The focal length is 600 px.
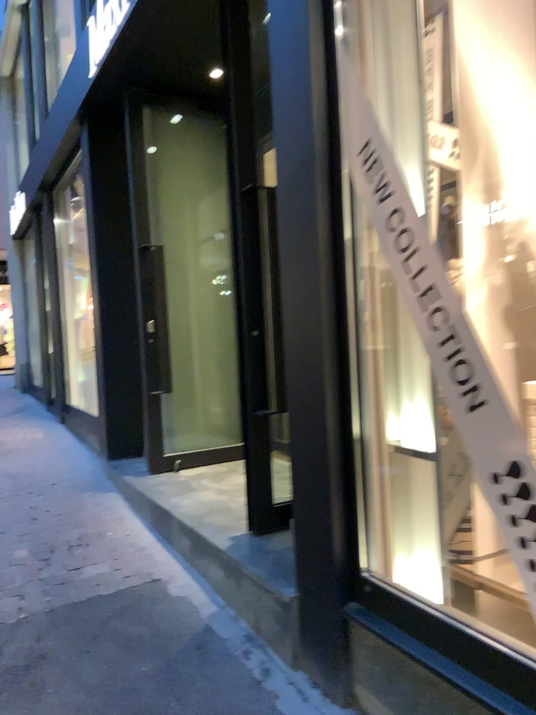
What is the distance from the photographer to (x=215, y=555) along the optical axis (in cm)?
259

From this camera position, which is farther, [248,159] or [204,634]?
[248,159]

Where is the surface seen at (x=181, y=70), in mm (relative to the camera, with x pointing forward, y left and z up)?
(3736, 535, 1755)

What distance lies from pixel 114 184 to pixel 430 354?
3.66m

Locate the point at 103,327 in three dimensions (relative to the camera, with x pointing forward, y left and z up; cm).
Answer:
(464, 127, 18)

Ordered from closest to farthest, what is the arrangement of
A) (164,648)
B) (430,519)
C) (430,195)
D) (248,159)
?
(164,648), (430,195), (248,159), (430,519)

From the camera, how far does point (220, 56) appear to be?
3062mm

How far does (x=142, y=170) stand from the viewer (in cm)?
403

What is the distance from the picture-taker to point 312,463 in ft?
6.17

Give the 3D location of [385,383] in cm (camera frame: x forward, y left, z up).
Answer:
(181, -36, -10)

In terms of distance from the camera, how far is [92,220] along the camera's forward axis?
4742 millimetres

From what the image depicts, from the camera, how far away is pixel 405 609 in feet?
5.32

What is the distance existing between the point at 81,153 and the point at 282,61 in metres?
3.52

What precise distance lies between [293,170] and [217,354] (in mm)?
2530

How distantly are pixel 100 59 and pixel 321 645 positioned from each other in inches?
133

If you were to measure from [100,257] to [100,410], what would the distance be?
1.20 meters

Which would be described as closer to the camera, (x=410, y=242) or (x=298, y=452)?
(x=410, y=242)

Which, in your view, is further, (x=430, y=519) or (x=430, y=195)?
(x=430, y=519)

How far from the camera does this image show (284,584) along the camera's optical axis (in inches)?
81.6

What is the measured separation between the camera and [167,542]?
3066 millimetres

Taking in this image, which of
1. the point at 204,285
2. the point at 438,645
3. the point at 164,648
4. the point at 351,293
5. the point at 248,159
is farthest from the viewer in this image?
the point at 204,285

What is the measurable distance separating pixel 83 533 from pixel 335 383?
208cm

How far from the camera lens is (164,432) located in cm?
431
